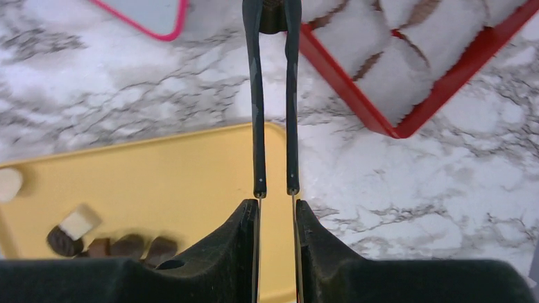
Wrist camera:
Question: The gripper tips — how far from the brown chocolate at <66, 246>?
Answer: I estimate 276 mm.

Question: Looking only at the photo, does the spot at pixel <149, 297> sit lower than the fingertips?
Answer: Yes.

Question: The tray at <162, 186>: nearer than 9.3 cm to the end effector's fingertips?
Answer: no

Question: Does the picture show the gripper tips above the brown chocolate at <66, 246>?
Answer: Yes.

